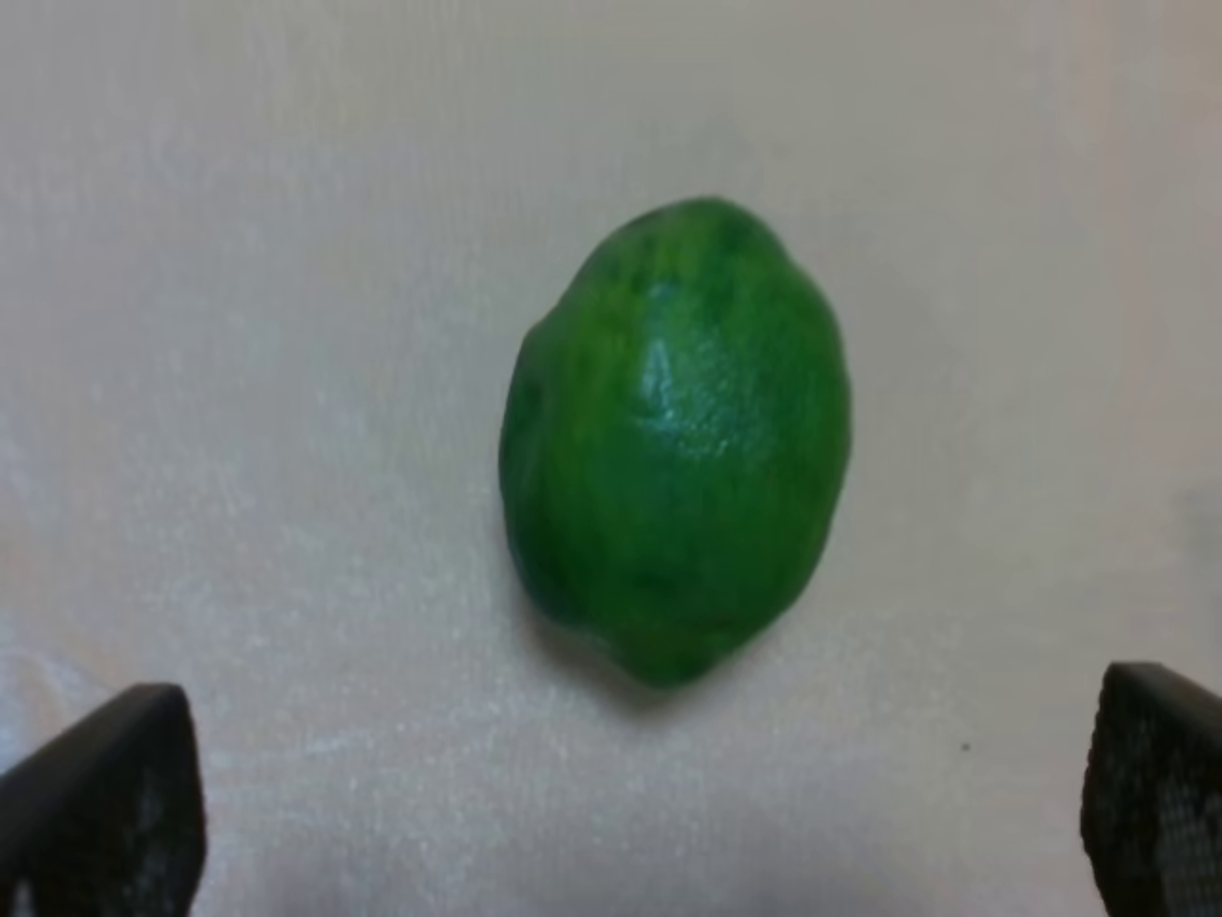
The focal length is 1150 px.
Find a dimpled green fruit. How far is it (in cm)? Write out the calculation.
Position in the image: (676, 434)
Edges: (544, 611), (810, 281)
Span in the image = √((810 − 544)² + (611 − 281)²) = 424 px
Real span ≈ 7.4 cm
Depth = focal length × real span / span in the image = 1150 × 7.4 / 424 = 20.1 cm
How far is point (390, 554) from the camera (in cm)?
24.6
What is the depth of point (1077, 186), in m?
0.24
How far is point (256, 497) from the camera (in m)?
0.24
